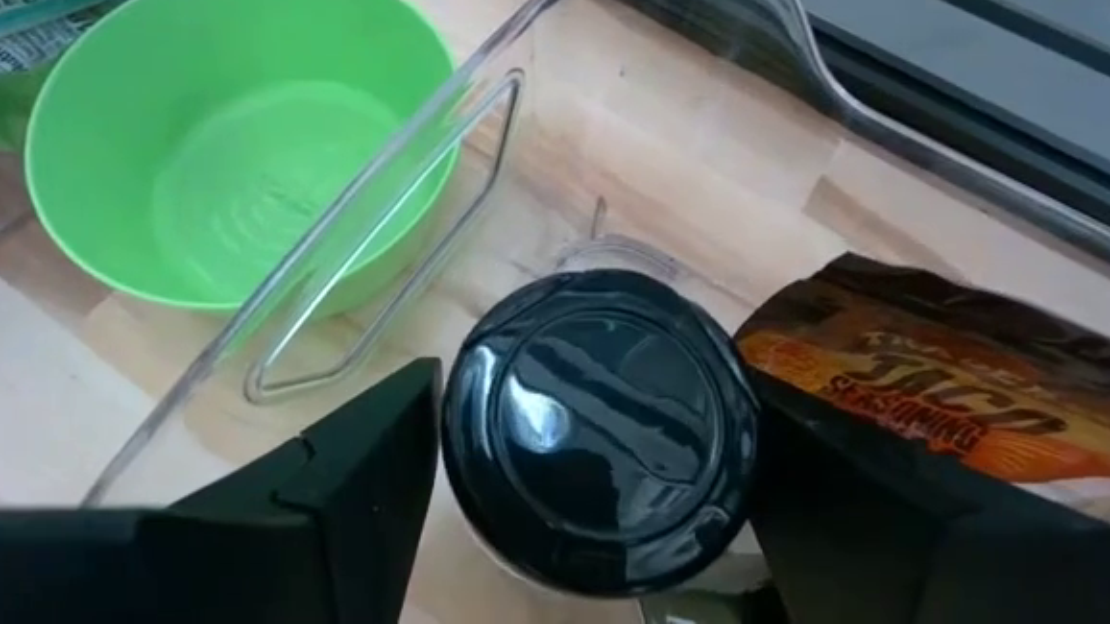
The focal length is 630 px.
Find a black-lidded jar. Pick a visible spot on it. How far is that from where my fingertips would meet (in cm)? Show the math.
Where the fingertips would meet: at (587, 385), depth ≈ 10.9 cm
Black-lidded jar: at (598, 421), depth ≈ 8.3 cm
Ahead = object depth - fingertip depth = 8.3 - 10.9 = -2.6 cm
Right of the fingertips ≈ -0.1 cm
Down from the fingertips ≈ 0.0 cm
Straight-line distance = √(ahead² + right² + down²) = √((-2.6)² + (-0.1)² + 0.0²) = 2.6 cm
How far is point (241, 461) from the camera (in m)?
0.183
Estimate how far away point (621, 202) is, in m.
0.225
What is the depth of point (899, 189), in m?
0.233
